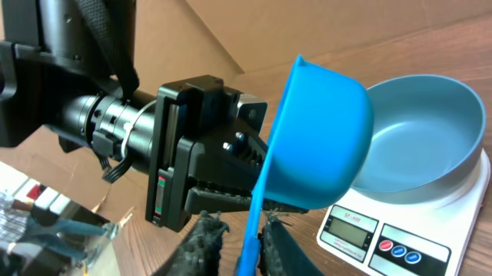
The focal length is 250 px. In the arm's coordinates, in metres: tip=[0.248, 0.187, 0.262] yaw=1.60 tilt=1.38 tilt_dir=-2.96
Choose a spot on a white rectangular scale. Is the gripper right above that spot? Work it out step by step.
White rectangular scale: at (395, 240)
Going straight down, the gripper lands at: (243, 228)
Gap right in the image: about 0.023 m
Gap up in the image: about 0.096 m (measured in the arm's xy plane; from this camera angle, the point appears below the landing spot)
Image right, in the arm's axes = (cos(yaw), sin(yaw)) = (cos(1.60), sin(1.60)) = (-0.029, 1.000)
Image up, in the arm's axes = (-sin(yaw), cos(yaw)) = (-1.000, -0.029)
Move = gap right * image right + gap up * image up = 0.023 * (-0.029, 1.000) + 0.096 * (-1.000, -0.029) = (-0.097, 0.020) m
New position = tip + move = (0.248, 0.187) + (-0.097, 0.020) = (0.151, 0.207) m
Length of the move = sqrt((-0.097)^2 + 0.020^2) = 0.099 m
Lined up (within 0.02 m)? 0.099 >= 0.02, so no
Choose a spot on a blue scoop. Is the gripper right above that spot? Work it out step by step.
Blue scoop: at (321, 129)
Going straight down, the gripper lands at: (243, 228)
Gap right in the image: about 0.040 m
Gap up in the image: about 0.033 m
Image right, in the arm's axes = (cos(yaw), sin(yaw)) = (cos(1.60), sin(1.60)) = (-0.029, 1.000)
Image up, in the arm's axes = (-sin(yaw), cos(yaw)) = (-1.000, -0.029)
Move = gap right * image right + gap up * image up = 0.040 * (-0.029, 1.000) + 0.033 * (-1.000, -0.029) = (-0.034, 0.039) m
New position = tip + move = (0.248, 0.187) + (-0.034, 0.039) = (0.214, 0.226) m
Length of the move = sqrt((-0.034)^2 + 0.039^2) = 0.052 m
Lined up (within 0.02 m)? 0.052 >= 0.02, so no
